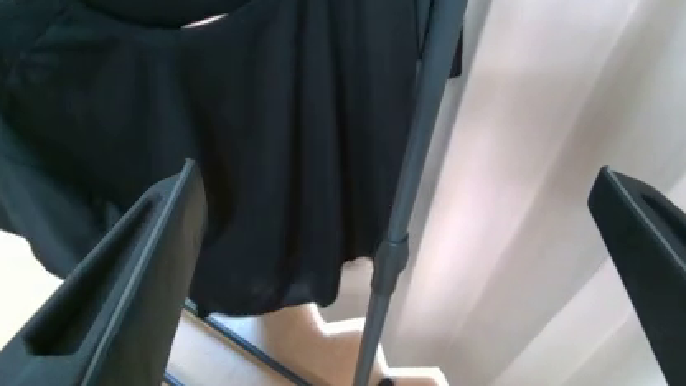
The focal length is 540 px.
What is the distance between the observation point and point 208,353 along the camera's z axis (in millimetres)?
1238

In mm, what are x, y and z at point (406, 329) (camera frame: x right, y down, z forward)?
(132, 280, 1086)

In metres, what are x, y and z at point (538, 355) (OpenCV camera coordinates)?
(0.344, 0.286, 0.916)

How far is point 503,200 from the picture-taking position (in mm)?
763

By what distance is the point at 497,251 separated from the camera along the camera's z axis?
84.3 cm

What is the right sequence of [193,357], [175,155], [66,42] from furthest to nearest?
[193,357] > [175,155] > [66,42]

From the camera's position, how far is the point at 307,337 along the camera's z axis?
1283 mm

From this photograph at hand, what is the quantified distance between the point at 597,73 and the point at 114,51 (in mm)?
493

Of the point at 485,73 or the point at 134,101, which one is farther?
the point at 485,73

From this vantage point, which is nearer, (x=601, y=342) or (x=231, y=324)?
(x=601, y=342)

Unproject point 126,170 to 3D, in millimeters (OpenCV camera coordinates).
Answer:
(-216, -22, 541)

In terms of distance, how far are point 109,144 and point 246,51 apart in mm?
158

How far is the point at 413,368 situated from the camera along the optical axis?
3.977 ft

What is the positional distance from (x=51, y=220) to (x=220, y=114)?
0.19 metres

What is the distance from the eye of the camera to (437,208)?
821 millimetres

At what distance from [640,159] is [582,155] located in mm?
69

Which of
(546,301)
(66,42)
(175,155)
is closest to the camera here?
(66,42)

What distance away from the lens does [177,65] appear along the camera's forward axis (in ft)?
1.61

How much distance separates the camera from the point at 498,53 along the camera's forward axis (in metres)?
0.61

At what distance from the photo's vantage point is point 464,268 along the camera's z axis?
0.90 m

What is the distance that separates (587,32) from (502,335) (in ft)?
1.89

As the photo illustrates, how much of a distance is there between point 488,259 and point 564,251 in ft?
0.46
